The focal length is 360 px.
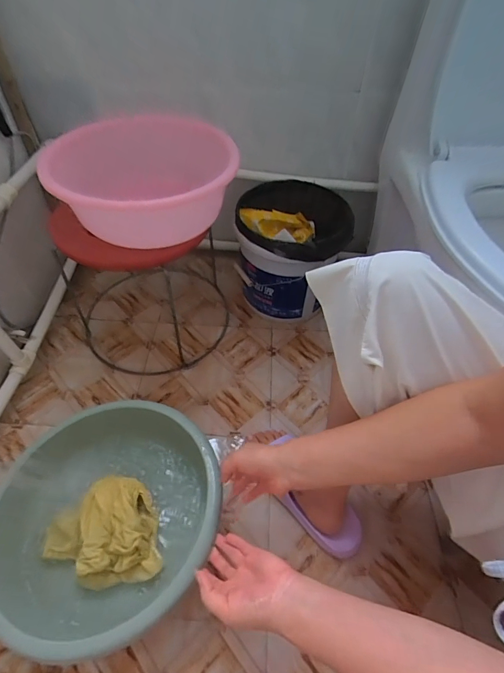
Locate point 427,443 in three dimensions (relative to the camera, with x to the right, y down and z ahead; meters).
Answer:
(0.180, 0.109, 0.370)

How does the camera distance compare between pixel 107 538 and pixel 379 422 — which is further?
pixel 107 538

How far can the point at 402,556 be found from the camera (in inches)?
24.22

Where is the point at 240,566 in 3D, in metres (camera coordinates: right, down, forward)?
(-0.015, 0.289, 0.456)

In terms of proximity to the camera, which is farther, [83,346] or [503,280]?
[83,346]

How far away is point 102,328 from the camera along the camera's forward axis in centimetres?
91.5

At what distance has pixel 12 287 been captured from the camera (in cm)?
85.1

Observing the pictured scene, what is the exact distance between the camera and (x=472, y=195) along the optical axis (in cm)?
63.0

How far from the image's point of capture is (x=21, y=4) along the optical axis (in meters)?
0.689

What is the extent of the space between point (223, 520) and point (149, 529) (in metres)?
0.132

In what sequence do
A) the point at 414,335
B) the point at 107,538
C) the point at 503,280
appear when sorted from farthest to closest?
the point at 107,538 > the point at 503,280 > the point at 414,335

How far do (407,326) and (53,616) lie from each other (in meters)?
0.595

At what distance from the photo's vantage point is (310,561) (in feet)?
2.001

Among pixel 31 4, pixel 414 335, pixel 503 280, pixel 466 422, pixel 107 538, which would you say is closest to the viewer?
pixel 466 422

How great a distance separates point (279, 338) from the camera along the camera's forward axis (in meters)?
0.921

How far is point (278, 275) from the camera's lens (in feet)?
2.640

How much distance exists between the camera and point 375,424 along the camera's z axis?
1.333ft

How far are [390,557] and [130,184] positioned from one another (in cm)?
95.2

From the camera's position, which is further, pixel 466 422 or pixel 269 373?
pixel 269 373

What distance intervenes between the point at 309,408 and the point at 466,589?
1.277 feet

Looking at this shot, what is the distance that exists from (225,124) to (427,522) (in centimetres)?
99.7

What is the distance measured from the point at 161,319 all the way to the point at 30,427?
1.211ft

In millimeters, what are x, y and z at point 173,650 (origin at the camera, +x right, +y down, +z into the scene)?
(-116, 458, 531)
